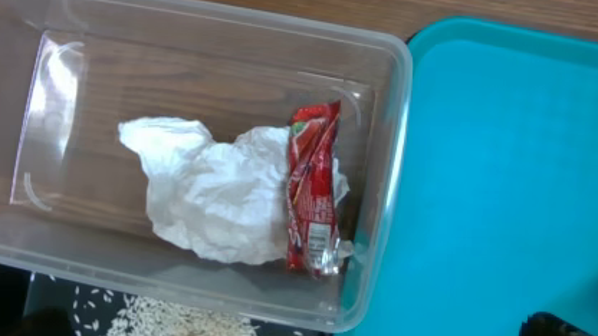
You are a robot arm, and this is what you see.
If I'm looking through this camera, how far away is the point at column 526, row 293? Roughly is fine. 37 centimetres
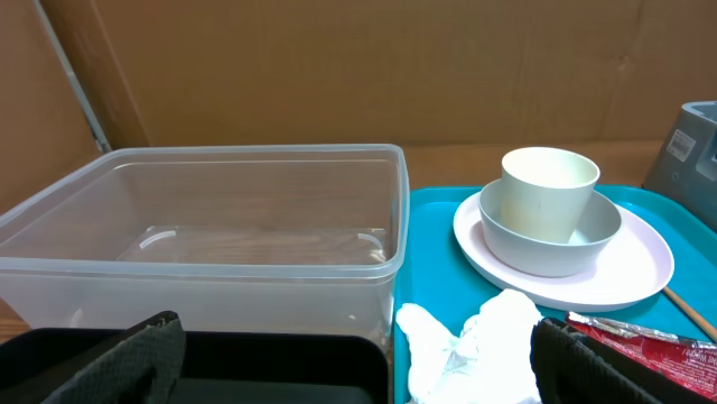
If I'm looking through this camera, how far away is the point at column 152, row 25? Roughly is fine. 56 centimetres
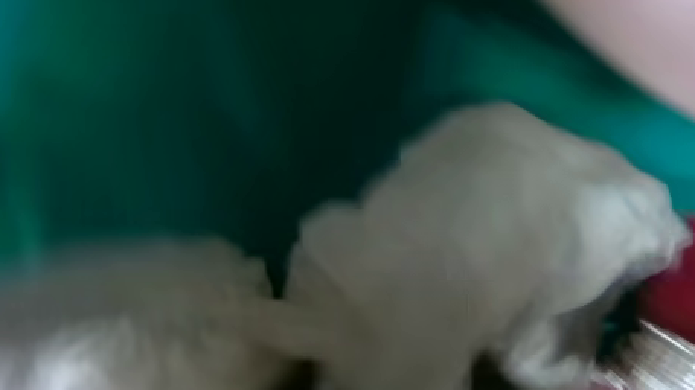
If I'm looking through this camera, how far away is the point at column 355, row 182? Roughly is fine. 9 centimetres
